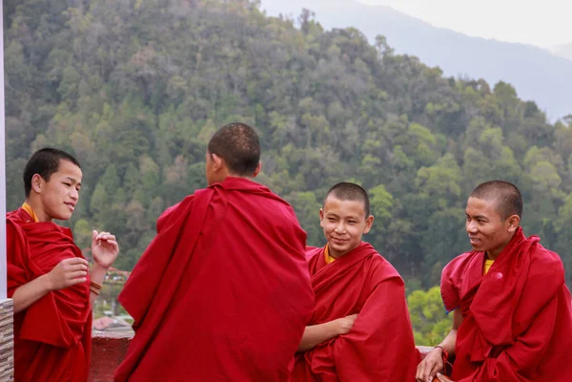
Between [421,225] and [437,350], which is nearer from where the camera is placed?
[437,350]

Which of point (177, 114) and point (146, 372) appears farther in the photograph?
point (177, 114)

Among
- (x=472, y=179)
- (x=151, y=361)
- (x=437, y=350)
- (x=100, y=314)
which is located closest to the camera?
(x=151, y=361)

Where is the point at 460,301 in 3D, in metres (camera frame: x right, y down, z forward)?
(0.75, 0.47, 3.25)

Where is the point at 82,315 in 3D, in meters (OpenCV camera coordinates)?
(-0.85, 0.52, 3.13)

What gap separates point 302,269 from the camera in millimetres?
2842

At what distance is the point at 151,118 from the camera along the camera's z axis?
156 ft

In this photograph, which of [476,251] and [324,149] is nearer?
[476,251]

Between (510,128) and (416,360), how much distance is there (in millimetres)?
49249

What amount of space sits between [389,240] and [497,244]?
40173 millimetres

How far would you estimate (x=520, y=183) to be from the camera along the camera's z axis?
144 feet

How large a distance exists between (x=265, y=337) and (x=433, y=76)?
51844mm

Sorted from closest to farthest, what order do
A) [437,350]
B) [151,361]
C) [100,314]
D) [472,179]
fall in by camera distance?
[151,361]
[437,350]
[100,314]
[472,179]

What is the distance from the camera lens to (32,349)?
3062 mm

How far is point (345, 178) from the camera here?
46.3m

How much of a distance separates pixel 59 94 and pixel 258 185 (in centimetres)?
4809

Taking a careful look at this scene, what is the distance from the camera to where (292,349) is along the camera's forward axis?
281cm

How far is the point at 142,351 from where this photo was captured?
275 centimetres

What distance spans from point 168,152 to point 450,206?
1696 cm

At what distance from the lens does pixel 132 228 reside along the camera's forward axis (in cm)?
4181

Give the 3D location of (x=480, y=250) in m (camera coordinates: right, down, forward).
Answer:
(0.84, 0.26, 3.25)

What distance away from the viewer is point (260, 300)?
8.98 ft

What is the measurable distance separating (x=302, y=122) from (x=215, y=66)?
7645mm
